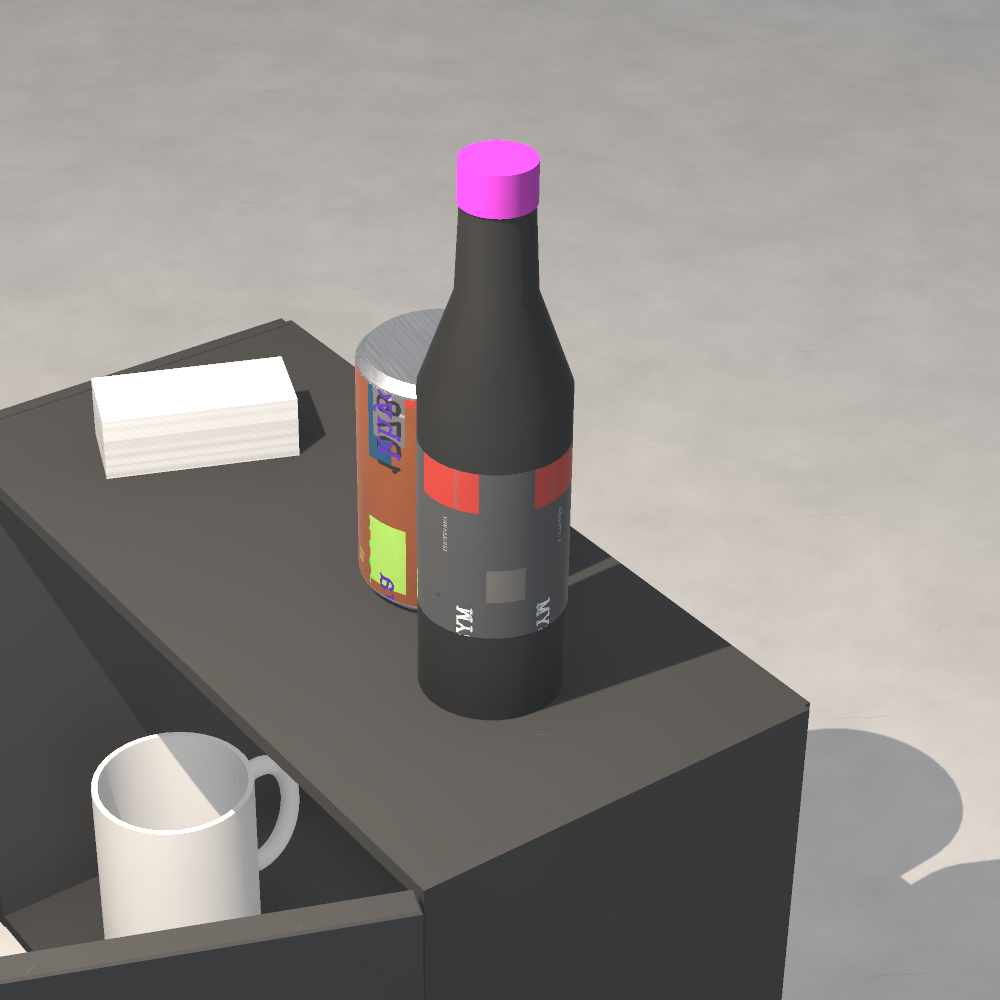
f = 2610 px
[request] How far does the block extend at its longest? A rough figure will do. Reply in plain English.
[reply] I'd say 4 inches.
[request] How far should the jaws open to grab the bottle? A rough figure will do. Reply in plain English.
[reply] It's about 2 inches across.
[request] Tell me the distance from the viewpoint to the mug. A rough figure will do. Reply in plain English.
[reply] Roughly 50 inches from the viewpoint.
[request] Checking: how far is the bottle at <494, 459> from the block at <195, 417>? A rough figure will do. Reply in plain English.
[reply] 10 inches or so.
